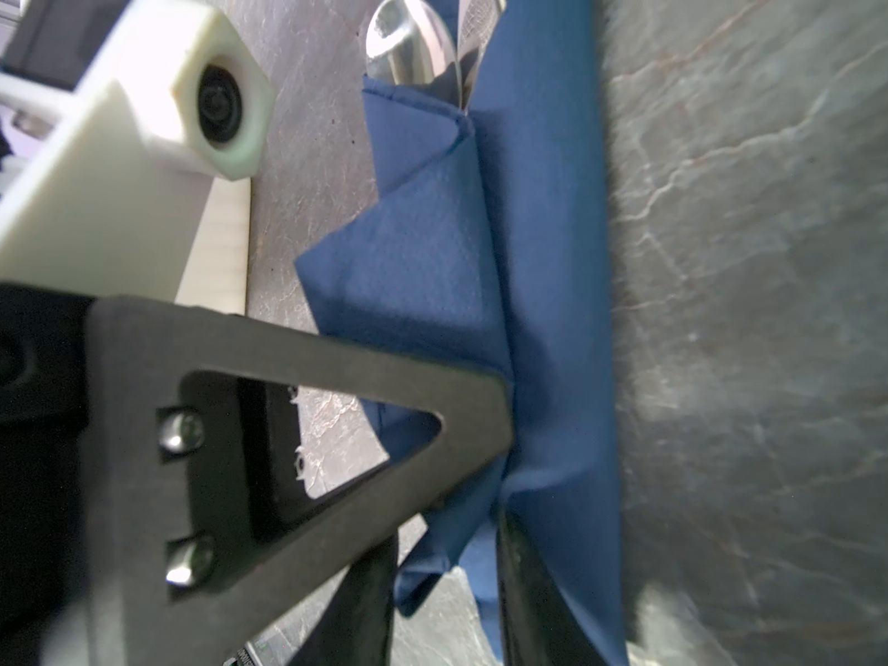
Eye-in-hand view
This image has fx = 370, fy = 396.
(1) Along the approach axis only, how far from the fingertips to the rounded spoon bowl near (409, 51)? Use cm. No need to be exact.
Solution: 8
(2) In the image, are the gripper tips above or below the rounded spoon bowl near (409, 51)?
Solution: below
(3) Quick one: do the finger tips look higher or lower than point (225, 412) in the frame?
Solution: lower
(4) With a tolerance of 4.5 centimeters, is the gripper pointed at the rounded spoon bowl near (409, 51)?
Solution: no
